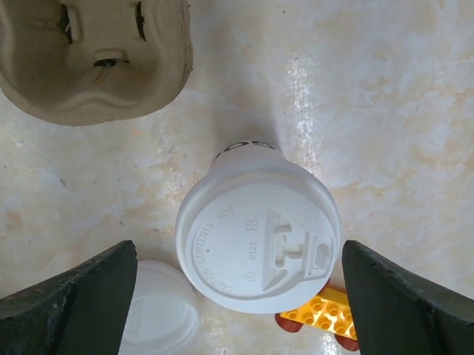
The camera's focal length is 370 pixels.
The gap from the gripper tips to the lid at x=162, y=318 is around 8.0 inches.
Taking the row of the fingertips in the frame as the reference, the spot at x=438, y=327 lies below it.
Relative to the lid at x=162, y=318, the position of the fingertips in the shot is higher.
